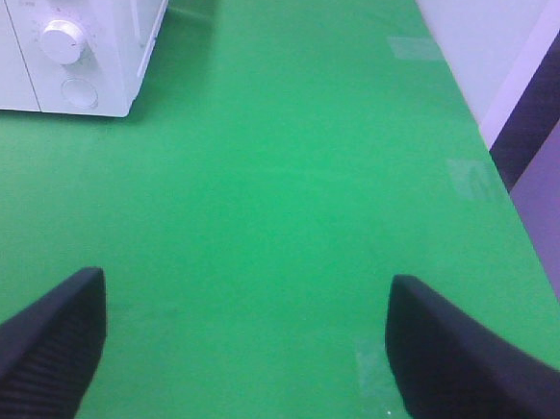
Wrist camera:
Need the left-right offset of the round button seen at (x=63, y=38) wrt the fingertips. Use mm.

160 millimetres left

How far should the end effector advance along its axis to be level with the round button seen at (x=63, y=38), in mm?

347 millimetres

Seen from my wrist camera, is the round button seen at (x=63, y=38) above or below my line, and how far, in mm?

36 millimetres up

